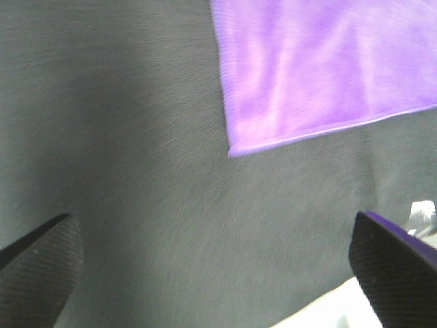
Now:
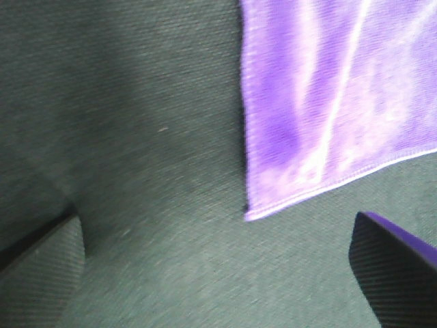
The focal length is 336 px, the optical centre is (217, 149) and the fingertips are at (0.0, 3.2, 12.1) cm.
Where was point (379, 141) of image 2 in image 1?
[313, 116]
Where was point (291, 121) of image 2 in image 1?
[251, 98]
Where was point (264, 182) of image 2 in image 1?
[238, 131]
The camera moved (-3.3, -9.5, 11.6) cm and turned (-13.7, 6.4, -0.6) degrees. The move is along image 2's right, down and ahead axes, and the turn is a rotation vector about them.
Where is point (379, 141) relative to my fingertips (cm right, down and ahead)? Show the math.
Same point in image 1: (313, 116)
Lens distortion: small
Without the rotation = (313, 116) rotated by (13.7, -6.4, 0.6) degrees = (278, 34)
Disparity in y = 34 - 141 = -107 px
Pixels from centre = 34 - 149 = -115 px
Depth = (focal length · move down - pixels from centre · move ahead) / disparity = (336 · (-9.5) - (-115) · 11.6) / (-107) = (-3192 - (-1334)) / (-107) = -1858 / (-107) = 17.4 cm
Right of the camera = (x - centre x) · depth / focal length = (379 - 217) · 17.4 / 336 = 8.4 cm
Down from the camera = (y - centre y) · depth / focal length = (141 - 149) · 17.4 / 336 = -0.4 cm
Offset = (right, down, depth) - fingertips = (8.4, -0.4, 17.4) - (0.0, 3.2, 12.1) = (8.4, -3.6, 5.3) cm
If I closed now, would that point be between the fingertips? no
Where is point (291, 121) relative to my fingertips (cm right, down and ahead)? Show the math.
Same point in image 1: (251, 98)
Lens distortion: small
Without the rotation = (251, 98) rotated by (13.7, -6.4, 0.6) degrees = (215, 12)
Disparity in y = 12 - 121 = -109 px
Pixels from centre = 12 - 149 = -137 px
Depth = (focal length · move down - pixels from centre · move ahead) / disparity = (336 · (-9.5) - (-137) · 11.6) / (-109) = (-3192 - (-1589.2)) / (-109) = -1602.8 / (-109) = 14.7 cm
Right of the camera = (x - centre x) · depth / focal length = (291 - 217) · 14.7 / 336 = 3.2 cm
Down from the camera = (y - centre y) · depth / focal length = (121 - 149) · 14.7 / 336 = -1.2 cm
Offset = (right, down, depth) - fingertips = (3.2, -1.2, 14.7) - (0.0, 3.2, 12.1) = (3.2, -4.4, 2.6) cm
If I closed now, would that point be between the fingertips? no
